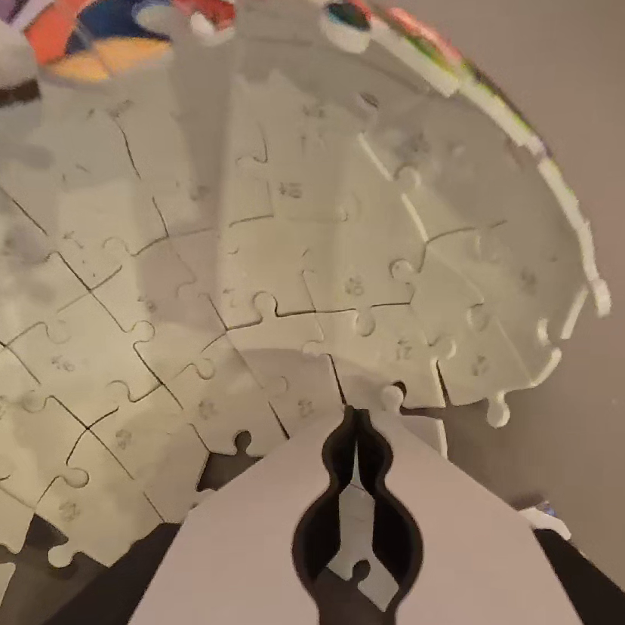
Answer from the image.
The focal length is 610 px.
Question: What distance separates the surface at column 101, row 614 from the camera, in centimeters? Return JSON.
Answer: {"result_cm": 7.4}

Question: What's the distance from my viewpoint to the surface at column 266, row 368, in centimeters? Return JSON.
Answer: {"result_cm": 14.6}

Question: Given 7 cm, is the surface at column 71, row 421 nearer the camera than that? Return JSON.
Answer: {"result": false}

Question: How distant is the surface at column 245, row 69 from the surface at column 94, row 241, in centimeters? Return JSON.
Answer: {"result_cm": 4.4}

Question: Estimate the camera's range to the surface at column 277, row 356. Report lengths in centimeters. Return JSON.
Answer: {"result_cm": 14.5}

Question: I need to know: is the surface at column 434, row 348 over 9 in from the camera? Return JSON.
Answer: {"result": false}

